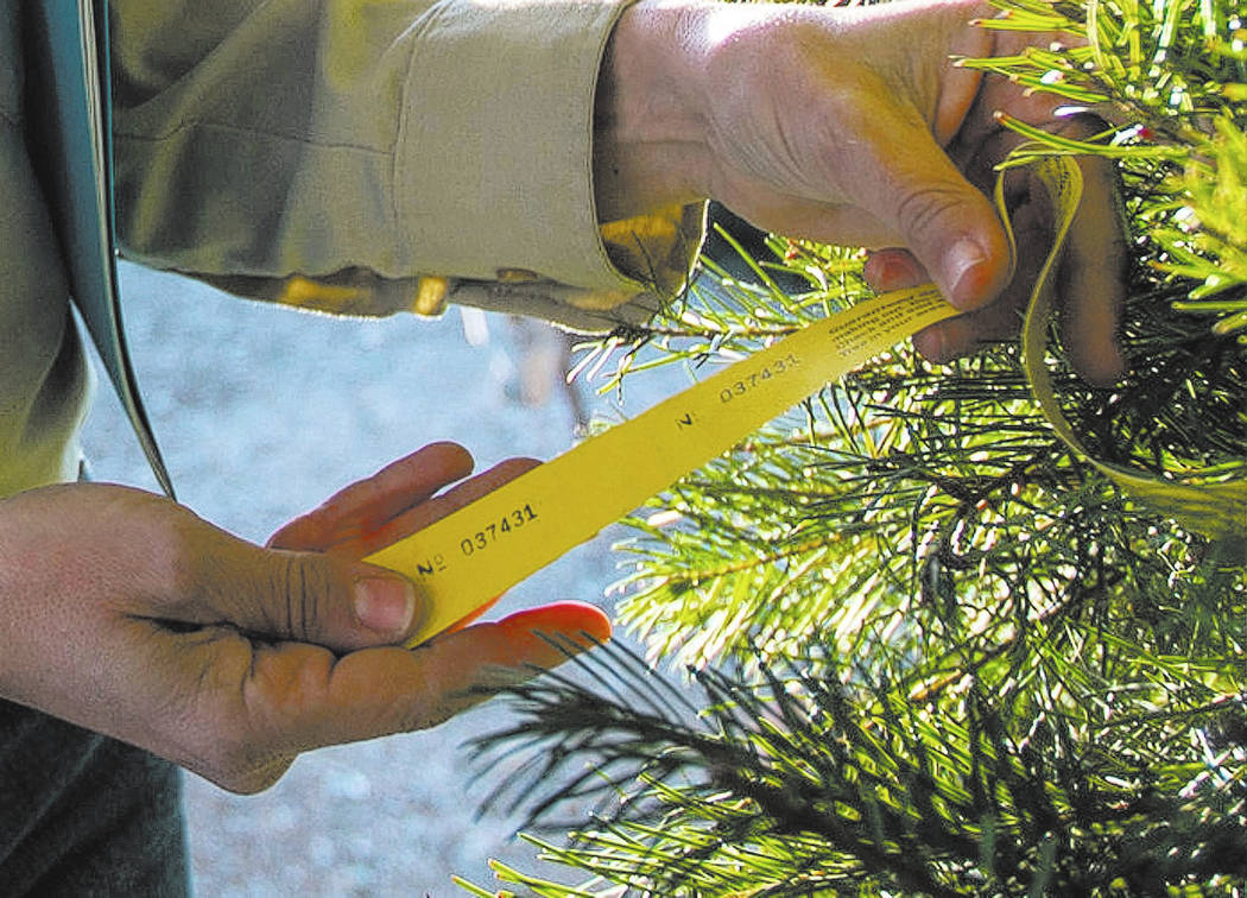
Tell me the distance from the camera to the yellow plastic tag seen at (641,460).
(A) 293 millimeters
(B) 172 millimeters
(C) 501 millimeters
C

